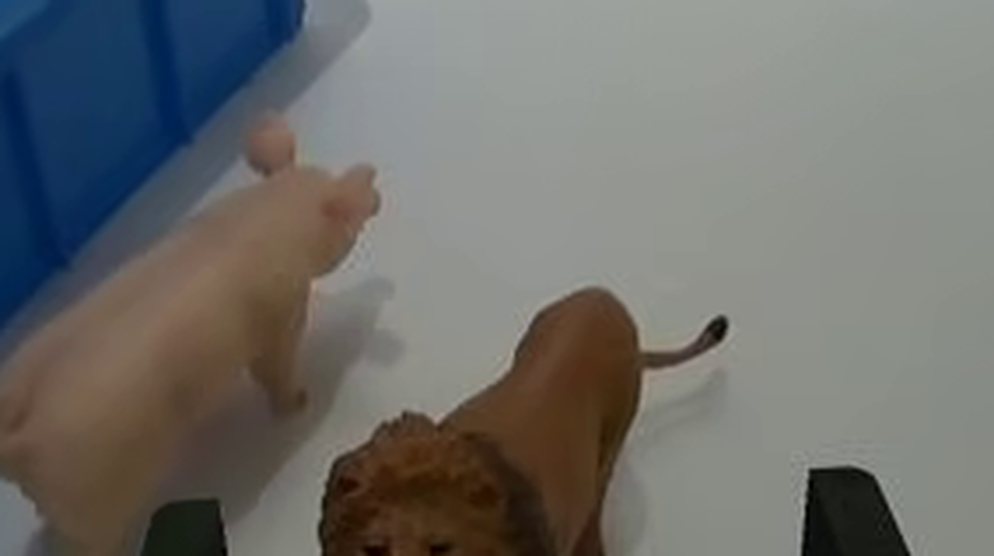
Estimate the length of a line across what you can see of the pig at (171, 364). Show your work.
True size: about 8.6 cm
Edges: (38, 511), (354, 165)
Size in the image = sqrt((354 - 38)^2 + (511 - 165)^2) = 469 px
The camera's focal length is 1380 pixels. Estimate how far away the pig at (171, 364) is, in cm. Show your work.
Depth = focal length * true size / size in the image = 1380 * 8.6 / 469 = 25.3 cm
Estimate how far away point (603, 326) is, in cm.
24.3
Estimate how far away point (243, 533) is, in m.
0.257
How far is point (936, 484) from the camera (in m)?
0.273
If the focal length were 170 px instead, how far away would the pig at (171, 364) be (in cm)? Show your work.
Depth = focal length * true size / size in the image = 170 * 8.6 / 469 = 3.1 cm
